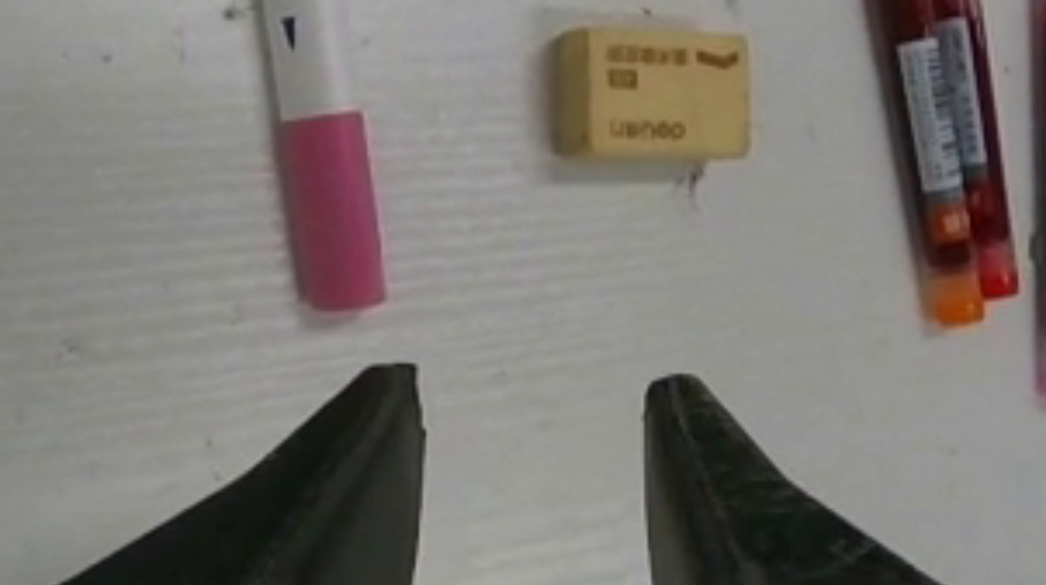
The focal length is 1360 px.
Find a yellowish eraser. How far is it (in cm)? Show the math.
Pixel: (635, 91)
Endpoints: (555, 93), (749, 93)
Size in the image = 749 - 555 = 194 px
True size ~ 3.4 cm
Depth = focal length * true size / size in the image = 1360 * 3.4 / 194 = 23.8 cm
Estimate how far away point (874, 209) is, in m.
0.269
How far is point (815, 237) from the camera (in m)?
0.262
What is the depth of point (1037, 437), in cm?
29.1
